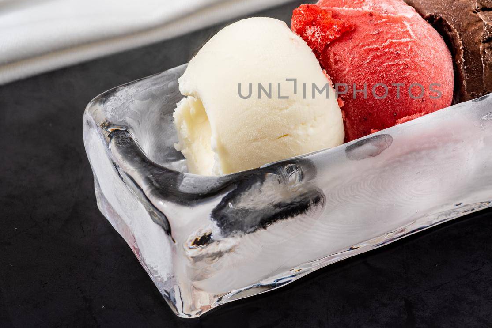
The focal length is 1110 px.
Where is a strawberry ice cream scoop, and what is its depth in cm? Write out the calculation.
Pixel: (376, 58)
Opposite edges: (319, 1), (436, 110)
Apparent size = √((436 − 319)² + (110 − 1)²) = 160 px
Actual size ≈ 5.3 cm
Depth = focal length × actual size ÷ apparent size = 1110 × 5.3 ÷ 160 = 36.8 cm
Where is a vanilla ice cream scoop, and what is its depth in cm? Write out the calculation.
Pixel: (254, 99)
Opposite edges: (176, 130), (323, 73)
Apparent size = √((323 − 176)² + (130 − 73)²) = 158 px
Actual size ≈ 5.0 cm
Depth = focal length × actual size ÷ apparent size = 1110 × 5.0 ÷ 158 = 35.1 cm
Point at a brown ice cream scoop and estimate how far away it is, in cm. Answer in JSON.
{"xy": [480, 18], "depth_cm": 37.3}
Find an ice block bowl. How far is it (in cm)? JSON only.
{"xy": [372, 167], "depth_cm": 34.4}
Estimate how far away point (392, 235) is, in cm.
36.5
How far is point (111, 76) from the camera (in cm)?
45.3
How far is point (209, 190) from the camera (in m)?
0.328
